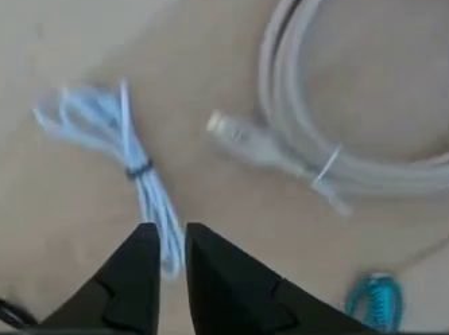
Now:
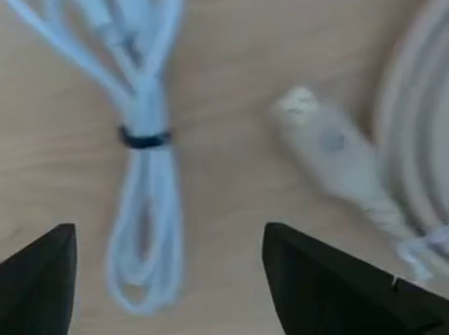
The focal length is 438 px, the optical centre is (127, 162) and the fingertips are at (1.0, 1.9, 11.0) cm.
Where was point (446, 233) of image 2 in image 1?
[329, 166]
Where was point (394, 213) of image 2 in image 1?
[298, 164]
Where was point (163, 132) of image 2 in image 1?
[146, 162]
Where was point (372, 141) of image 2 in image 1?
[266, 127]
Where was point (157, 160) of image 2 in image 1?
[148, 180]
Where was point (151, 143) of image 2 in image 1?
[141, 171]
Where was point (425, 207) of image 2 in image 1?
[310, 154]
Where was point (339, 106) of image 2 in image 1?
[242, 114]
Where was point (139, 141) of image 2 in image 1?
[135, 173]
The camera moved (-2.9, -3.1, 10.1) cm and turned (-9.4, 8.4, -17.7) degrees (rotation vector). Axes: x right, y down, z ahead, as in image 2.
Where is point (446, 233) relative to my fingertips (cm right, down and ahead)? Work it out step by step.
In image 1: (329, 166)
Lens distortion: small
Corrected for the turn = (329, 166) rotated by (9.4, -8.4, 17.7) degrees = (257, 145)
Disparity in x = 257 - 446 = -189 px
Pixels from centre = 257 - 127 = 130 px
Depth = (focal length × move right - pixels from centre × move ahead) / disparity = (438 × (-2.9) - 130 × 10.1) / (-189) = (-1270.2 - 1313) / (-189) = -2583.2 / (-189) = 13.7 cm
Right of the camera = (x - centre x) × depth / focal length = (446 - 127) × 13.7 / 438 = 10.0 cm
Down from the camera = (y - centre y) × depth / focal length = (233 - 162) × 13.7 / 438 = 2.2 cm
From the fingertips = (right, down, depth) - fingertips = (10.0, 2.2, 13.7) - (1.0, 1.9, 11.0) = (9.0, 0.3, 2.7) cm
Is that point where the fingertips would close? no
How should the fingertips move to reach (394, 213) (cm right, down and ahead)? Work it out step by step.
In image 1: (298, 164)
Lens distortion: small
Corrected for the turn = (298, 164) rotated by (9.4, -8.4, 17.7) degrees = (231, 135)
Disparity in x = 231 - 394 = -163 px
Pixels from centre = 231 - 127 = 104 px
Depth = (focal length × move right - pixels from centre × move ahead) / disparity = (438 × (-2.9) - 104 × 10.1) / (-163) = (-1270.2 - 1050.4) / (-163) = -2320.6 / (-163) = 14.2 cm
Right of the camera = (x - centre x) × depth / focal length = (394 - 127) × 14.2 / 438 = 8.7 cm
Down from the camera = (y - centre y) × depth / focal length = (213 - 162) × 14.2 / 438 = 1.7 cm
From the fingertips = (right, down, depth) - fingertips = (8.7, 1.7, 14.2) - (1.0, 1.9, 11.0) = (7.7, -0.2, 3.2) cm
Is that point where the fingertips would close? no
